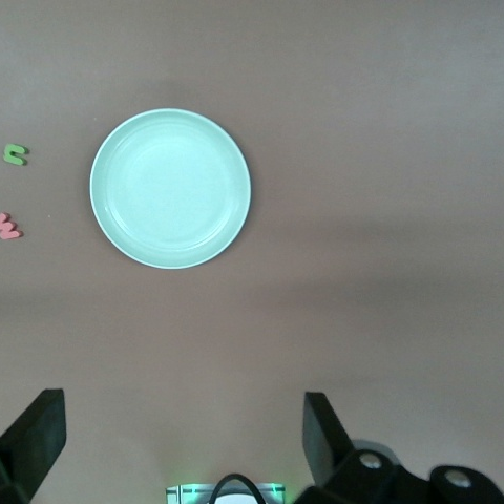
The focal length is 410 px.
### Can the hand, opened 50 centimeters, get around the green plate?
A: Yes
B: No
A: Yes

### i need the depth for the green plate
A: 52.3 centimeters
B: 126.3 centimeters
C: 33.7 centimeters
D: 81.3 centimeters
A: 52.3 centimeters

